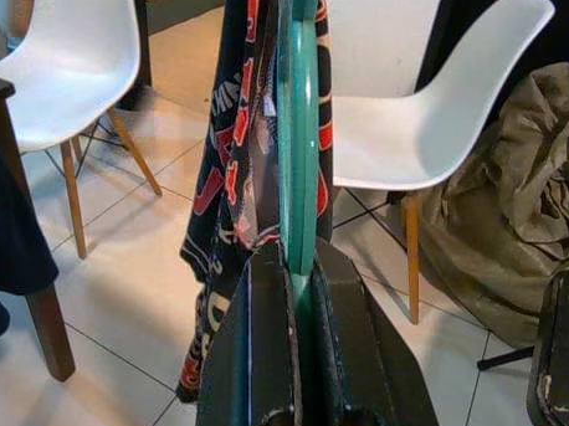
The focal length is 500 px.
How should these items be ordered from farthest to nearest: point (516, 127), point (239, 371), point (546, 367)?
point (516, 127), point (546, 367), point (239, 371)

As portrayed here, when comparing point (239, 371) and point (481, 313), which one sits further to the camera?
point (481, 313)

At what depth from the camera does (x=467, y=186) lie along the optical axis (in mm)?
1193

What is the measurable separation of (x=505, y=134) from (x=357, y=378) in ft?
3.79

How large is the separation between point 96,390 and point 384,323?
1.08 meters

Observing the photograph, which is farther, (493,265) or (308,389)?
(493,265)

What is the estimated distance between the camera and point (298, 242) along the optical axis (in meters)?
0.09

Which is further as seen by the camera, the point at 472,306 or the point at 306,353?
the point at 472,306

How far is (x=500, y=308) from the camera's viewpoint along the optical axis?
1190mm

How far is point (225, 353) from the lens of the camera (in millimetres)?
75

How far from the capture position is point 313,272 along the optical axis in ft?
0.29

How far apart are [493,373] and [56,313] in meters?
0.92

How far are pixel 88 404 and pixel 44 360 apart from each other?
5.76 inches

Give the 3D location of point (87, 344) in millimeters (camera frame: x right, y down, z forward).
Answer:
(-436, 290, 1102)

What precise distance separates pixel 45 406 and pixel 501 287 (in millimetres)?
991

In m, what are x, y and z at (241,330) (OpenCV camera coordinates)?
(-0.007, 0.018, 0.076)

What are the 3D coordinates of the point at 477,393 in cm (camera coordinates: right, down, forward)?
(40.1, 37.5, 110.2)

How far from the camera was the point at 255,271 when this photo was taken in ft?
0.28

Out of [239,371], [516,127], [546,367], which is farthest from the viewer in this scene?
[516,127]

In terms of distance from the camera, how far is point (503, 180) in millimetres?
1097

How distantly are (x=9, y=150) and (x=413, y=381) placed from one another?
2.543ft

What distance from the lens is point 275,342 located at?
0.240 ft

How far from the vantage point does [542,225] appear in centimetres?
107.0
